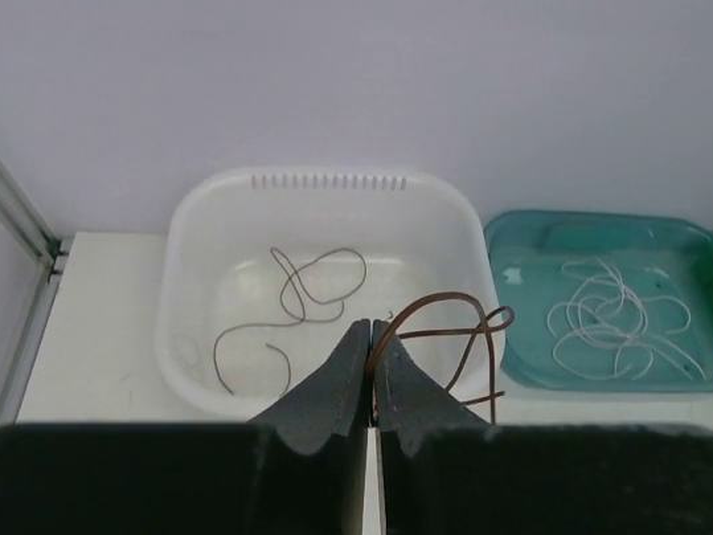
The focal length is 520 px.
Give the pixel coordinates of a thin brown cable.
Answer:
(445, 295)

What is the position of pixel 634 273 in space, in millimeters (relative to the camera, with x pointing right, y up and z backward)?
(414, -9, -753)

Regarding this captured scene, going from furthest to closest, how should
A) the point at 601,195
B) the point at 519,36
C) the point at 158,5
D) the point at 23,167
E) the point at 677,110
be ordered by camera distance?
the point at 601,195
the point at 23,167
the point at 677,110
the point at 519,36
the point at 158,5

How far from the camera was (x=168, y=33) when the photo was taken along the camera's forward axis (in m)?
0.471

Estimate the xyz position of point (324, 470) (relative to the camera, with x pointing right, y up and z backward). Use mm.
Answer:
(-3, -18, -46)

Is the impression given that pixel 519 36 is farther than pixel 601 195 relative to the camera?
No

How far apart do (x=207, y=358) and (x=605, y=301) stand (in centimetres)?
54.5

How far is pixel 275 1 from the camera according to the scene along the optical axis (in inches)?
17.55

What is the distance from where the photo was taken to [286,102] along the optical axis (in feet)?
1.769

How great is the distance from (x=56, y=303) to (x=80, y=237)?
0.333ft

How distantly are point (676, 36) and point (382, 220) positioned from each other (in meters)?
0.370

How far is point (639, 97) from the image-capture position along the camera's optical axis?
0.538 metres

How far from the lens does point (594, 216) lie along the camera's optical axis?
0.707 m

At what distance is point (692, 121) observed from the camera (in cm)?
56.9

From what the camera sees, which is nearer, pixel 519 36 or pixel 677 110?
pixel 519 36

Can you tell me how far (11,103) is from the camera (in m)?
0.534

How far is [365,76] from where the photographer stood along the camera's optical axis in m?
0.511

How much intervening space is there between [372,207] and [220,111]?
21.4 centimetres

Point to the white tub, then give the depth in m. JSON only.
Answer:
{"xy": [320, 174], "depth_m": 0.615}
